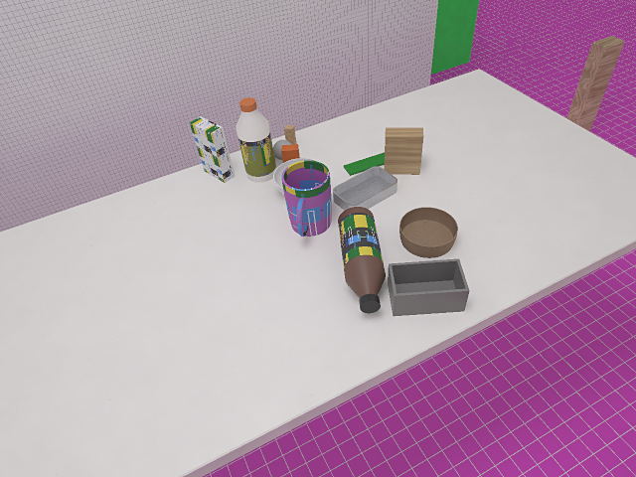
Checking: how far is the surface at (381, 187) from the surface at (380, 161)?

Approximately 8 cm

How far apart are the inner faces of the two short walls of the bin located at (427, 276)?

Approximately 10 cm

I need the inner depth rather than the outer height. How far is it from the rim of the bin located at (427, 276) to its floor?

Approximately 5 cm

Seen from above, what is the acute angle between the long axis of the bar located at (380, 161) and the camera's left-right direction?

Approximately 23°

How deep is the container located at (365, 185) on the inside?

Approximately 2 cm

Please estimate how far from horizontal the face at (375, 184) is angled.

Approximately 0°

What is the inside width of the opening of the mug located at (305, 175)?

Approximately 7 cm

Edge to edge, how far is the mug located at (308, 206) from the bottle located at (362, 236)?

Approximately 2 cm

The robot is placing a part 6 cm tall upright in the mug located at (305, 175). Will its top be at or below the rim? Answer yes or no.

Yes

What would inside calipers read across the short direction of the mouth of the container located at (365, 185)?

Approximately 6 cm

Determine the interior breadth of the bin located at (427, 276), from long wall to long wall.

Approximately 5 cm

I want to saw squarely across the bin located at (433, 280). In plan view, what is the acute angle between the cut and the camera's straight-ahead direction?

Approximately 2°

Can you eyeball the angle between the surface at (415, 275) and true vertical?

Approximately 0°

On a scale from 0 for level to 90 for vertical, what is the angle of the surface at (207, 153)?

Approximately 90°

